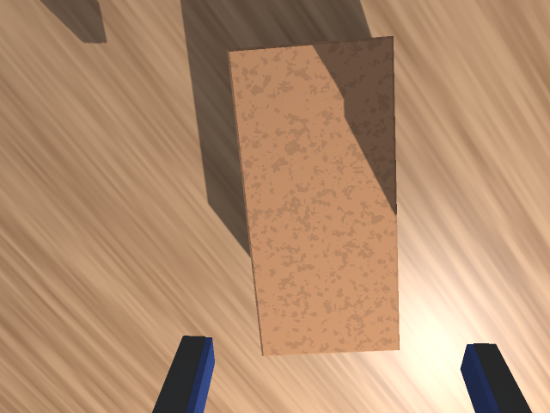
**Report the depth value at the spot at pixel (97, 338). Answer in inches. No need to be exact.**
9 inches

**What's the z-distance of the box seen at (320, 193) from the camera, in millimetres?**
152 millimetres

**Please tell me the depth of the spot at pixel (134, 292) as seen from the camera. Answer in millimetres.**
230 millimetres

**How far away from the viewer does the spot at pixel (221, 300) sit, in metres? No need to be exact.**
0.23 metres

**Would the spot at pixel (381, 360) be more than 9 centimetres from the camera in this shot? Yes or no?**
Yes

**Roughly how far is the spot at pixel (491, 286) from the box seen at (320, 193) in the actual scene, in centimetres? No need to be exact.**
11 centimetres

